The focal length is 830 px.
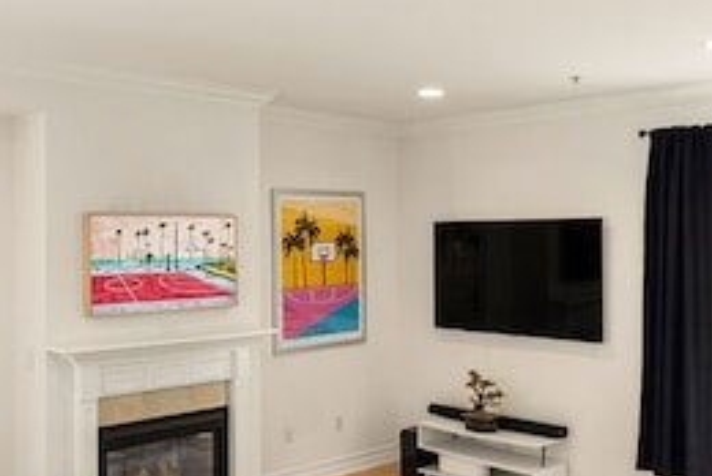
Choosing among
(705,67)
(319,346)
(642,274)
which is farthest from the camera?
(319,346)

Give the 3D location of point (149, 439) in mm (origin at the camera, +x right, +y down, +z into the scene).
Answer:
(-1130, 1103, 4539)

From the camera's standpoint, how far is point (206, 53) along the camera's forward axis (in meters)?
3.94

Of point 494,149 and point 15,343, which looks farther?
point 494,149

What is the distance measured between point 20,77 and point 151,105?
0.73 metres

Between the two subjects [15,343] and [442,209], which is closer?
[15,343]

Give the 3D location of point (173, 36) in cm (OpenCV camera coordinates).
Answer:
(-79, -87, 362)

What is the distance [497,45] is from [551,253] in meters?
2.01

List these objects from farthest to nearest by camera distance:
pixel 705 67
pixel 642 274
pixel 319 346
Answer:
1. pixel 319 346
2. pixel 642 274
3. pixel 705 67

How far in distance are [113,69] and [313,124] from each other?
6.05 feet

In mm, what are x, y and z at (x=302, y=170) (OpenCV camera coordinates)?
(-373, -469, 5846)

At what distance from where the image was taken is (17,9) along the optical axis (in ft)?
10.5

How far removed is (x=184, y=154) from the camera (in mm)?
4757

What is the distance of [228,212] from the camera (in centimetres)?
495

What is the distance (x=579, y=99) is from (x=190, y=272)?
2620 millimetres

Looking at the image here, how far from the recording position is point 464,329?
5985 mm

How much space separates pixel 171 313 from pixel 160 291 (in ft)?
0.52

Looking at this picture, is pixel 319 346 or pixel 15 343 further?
pixel 319 346

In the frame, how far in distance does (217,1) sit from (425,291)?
3594 millimetres

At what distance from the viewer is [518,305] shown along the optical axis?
221 inches

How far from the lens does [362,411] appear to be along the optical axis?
6.29 metres

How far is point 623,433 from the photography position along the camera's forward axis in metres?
5.10

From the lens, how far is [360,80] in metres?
4.62
